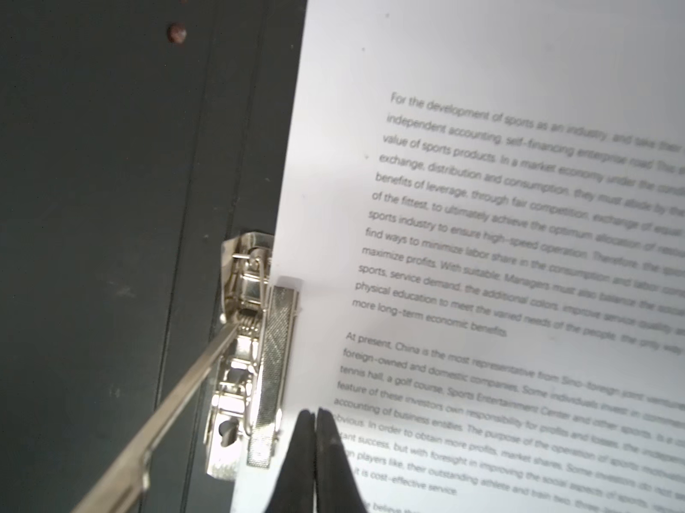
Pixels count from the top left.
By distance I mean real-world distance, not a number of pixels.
How far is the point at 490,98 from the point at 546,249? Round it.
Answer:
2 inches
Depth reading at the point at 496,157? Round it.
Answer:
4 inches
How much distance separates the camera from the point at 490,98? Round it.
Answer:
4 inches
Find the depth of the point at 454,402. Round it.
Answer:
5 inches
